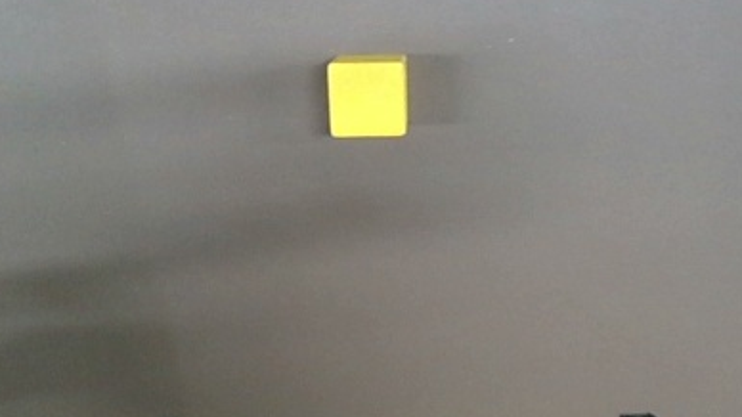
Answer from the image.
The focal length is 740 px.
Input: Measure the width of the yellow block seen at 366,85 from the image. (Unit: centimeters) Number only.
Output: 5.0
